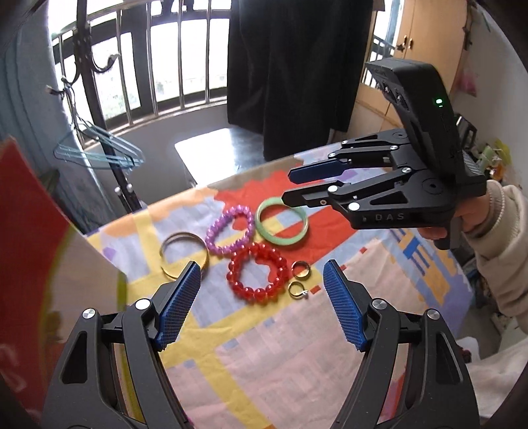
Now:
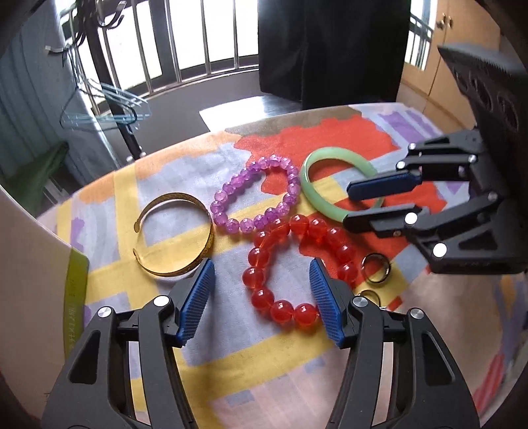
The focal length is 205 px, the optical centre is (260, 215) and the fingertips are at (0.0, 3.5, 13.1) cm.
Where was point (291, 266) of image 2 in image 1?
[251, 270]
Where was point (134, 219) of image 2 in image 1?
[157, 248]
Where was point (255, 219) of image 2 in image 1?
[230, 246]
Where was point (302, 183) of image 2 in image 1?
[256, 223]
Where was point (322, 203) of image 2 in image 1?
[267, 234]
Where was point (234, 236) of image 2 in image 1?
[219, 255]
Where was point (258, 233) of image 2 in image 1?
[232, 253]
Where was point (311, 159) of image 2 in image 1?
[262, 206]
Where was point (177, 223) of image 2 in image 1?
[185, 249]
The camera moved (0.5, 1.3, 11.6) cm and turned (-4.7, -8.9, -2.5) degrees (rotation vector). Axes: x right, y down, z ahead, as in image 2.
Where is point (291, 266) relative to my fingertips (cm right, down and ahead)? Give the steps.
Match in image 1: (251, 270)
Lens distortion: small
Corrected for the turn = (251, 270) rotated by (4.7, 8.9, 2.5) degrees = (281, 253)
Shift in y = 253 - 266 = -13 px
Pixels from centre = 253 - 215 = 38 px
Depth = (focal length × move down - pixels from centre × move ahead) / shift = (205 × 1.3 - 38 × 11.6) / (-13) = (266.5 - 440.8) / (-13) = -174.3 / (-13) = 13.4 cm
Right of the camera = (x - centre x) × depth / focal length = (291 - 260) × 13.4 / 205 = 2.0 cm
Down from the camera = (y - centre y) × depth / focal length = (266 - 215) × 13.4 / 205 = 3.3 cm
From the fingertips = (right, down, depth) - fingertips = (2.0, 3.3, 13.4) - (0.0, 3.5, 13.1) = (2.0, -0.2, 0.3) cm
Is that point where the fingertips would close? maybe
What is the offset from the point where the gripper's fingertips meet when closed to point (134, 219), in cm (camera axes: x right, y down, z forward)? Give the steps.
Match in image 1: (157, 248)
Lens distortion: large, but it mostly cancels out here
Corrected for the turn = (157, 248) rotated by (4.7, 8.9, 2.5) degrees = (194, 226)
Shift in x = 194 - 134 = 60 px
Pixels from centre = 194 - 260 = -66 px
Depth = (focal length × move right - pixels from centre × move ahead) / shift = (205 × 0.5 - (-66) × 11.6) / 60 = (102.5 - (-765.6)) / 60 = 868.1 / 60 = 14.5 cm
Right of the camera ≈ -10.4 cm
Down from the camera ≈ 0.3 cm
From the fingertips = (right, down, depth) - fingertips = (-10.4, 0.3, 14.5) - (0.0, 3.5, 13.1) = (-10.4, -3.2, 1.4) cm
Is that point where the fingertips would close? no
